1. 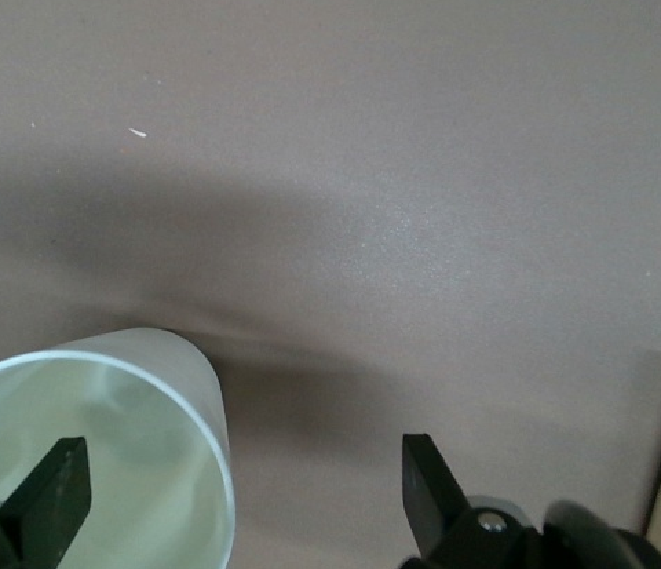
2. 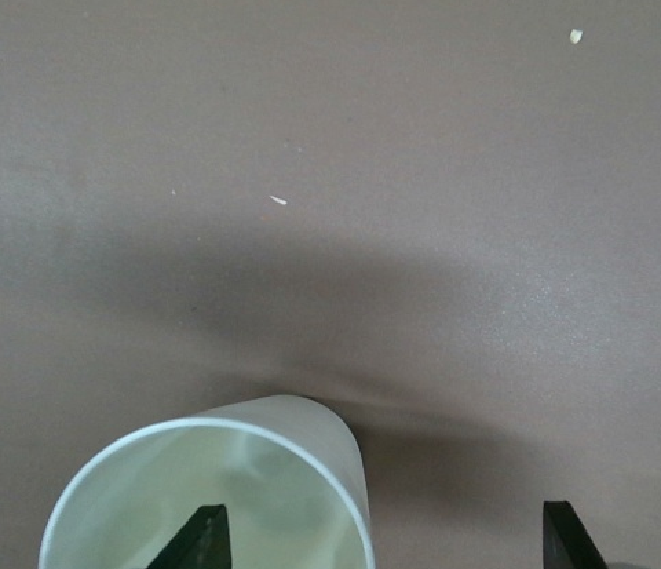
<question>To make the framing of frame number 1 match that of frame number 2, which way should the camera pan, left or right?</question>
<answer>Left</answer>
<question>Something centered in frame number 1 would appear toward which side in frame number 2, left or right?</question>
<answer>Right</answer>
